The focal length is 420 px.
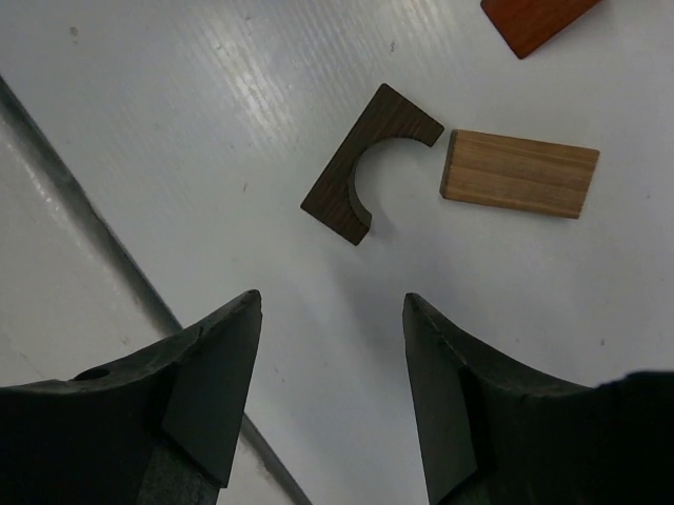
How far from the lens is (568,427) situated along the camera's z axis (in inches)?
1.74

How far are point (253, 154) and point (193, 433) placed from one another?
137mm

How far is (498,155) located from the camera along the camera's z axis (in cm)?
17.1

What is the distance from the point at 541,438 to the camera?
49mm

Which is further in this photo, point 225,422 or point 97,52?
point 97,52

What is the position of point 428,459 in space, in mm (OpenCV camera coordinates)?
(21, 53, 104)

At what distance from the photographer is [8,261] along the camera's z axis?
224mm

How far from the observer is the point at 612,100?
6.80 inches

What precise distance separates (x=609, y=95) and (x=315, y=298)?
161 mm

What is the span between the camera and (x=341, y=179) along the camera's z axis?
166mm

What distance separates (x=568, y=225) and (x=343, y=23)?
135mm

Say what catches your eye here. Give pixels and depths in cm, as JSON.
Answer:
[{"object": "wooden blocks", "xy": [519, 174], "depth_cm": 17.2}, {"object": "arch block", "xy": [348, 187], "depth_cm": 16.8}]

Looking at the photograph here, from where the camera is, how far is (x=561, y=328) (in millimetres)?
207

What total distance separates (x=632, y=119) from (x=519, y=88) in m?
0.050

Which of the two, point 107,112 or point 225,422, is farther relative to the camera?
point 107,112

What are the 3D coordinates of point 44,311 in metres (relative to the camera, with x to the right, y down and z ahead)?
(-0.171, 0.035, 0.232)

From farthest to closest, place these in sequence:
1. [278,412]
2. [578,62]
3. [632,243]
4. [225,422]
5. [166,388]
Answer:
[278,412] > [632,243] > [578,62] > [225,422] > [166,388]

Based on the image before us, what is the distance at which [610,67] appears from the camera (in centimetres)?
16.9
